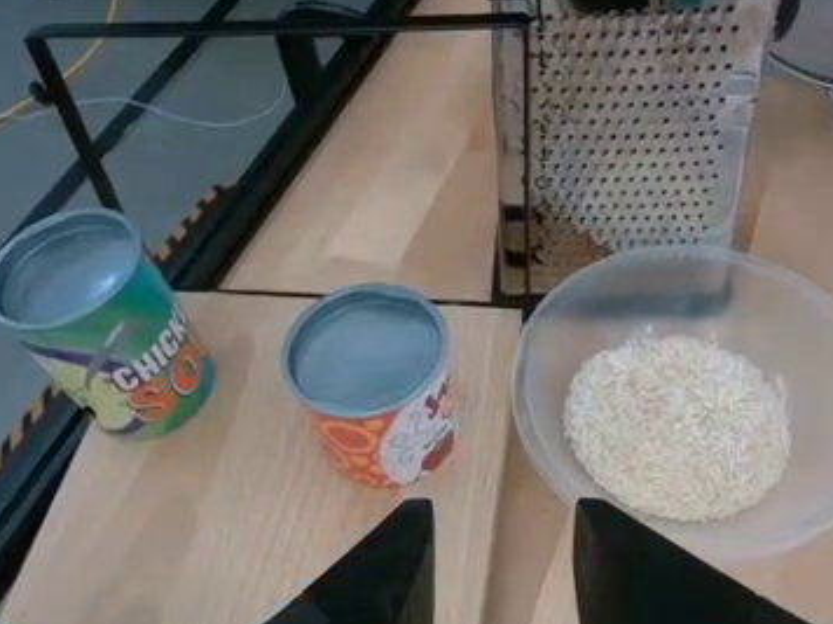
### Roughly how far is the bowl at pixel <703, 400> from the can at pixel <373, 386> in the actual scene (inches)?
6.6 inches

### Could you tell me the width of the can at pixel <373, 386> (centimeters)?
5.9 centimeters

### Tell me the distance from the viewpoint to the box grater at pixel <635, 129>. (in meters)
0.326 meters

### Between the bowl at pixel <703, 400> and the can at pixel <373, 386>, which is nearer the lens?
the can

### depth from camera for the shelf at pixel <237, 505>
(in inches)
12.8 inches

